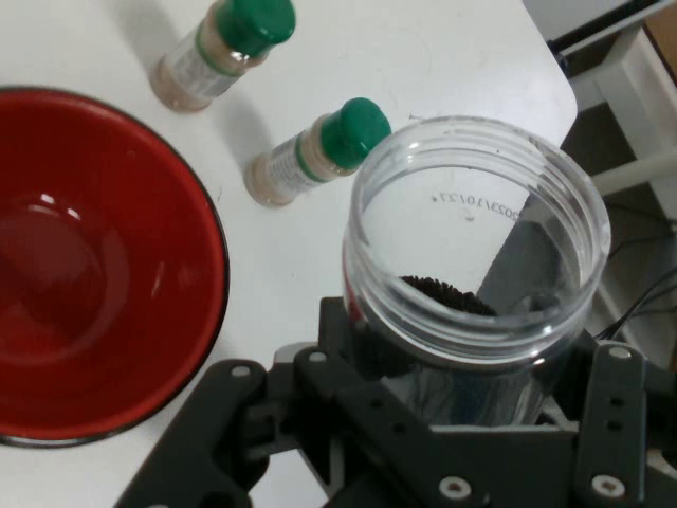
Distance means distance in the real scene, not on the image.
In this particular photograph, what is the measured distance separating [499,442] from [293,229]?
326mm

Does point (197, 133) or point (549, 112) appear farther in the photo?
point (549, 112)

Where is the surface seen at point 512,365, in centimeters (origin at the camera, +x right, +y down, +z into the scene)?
(4.1, 2.6, 15.0)

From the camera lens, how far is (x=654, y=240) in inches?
55.21

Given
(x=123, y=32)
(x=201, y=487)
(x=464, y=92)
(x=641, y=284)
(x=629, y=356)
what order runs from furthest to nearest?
(x=641, y=284), (x=464, y=92), (x=123, y=32), (x=629, y=356), (x=201, y=487)

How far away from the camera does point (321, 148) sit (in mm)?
359

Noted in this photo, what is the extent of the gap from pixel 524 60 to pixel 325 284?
0.38 m

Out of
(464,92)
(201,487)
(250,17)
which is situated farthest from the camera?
(464,92)

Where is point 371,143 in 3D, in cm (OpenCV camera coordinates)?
(1.8, -6.0, 34.8)

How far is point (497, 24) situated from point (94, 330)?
51.3cm

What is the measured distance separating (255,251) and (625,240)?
1134 mm

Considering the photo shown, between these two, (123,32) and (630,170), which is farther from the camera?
(630,170)

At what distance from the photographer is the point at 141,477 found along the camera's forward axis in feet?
0.34

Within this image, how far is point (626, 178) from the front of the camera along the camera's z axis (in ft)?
3.56

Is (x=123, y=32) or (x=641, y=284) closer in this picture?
(x=123, y=32)

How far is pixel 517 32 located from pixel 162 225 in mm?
495

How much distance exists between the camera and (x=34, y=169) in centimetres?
30.8

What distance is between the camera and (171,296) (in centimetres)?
32.4

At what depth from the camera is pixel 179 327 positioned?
0.31m

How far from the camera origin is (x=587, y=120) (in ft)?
4.29

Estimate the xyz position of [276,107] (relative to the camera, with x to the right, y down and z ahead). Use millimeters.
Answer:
(-44, -101, 445)

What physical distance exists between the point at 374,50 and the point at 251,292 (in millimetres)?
243

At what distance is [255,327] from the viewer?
1.298ft
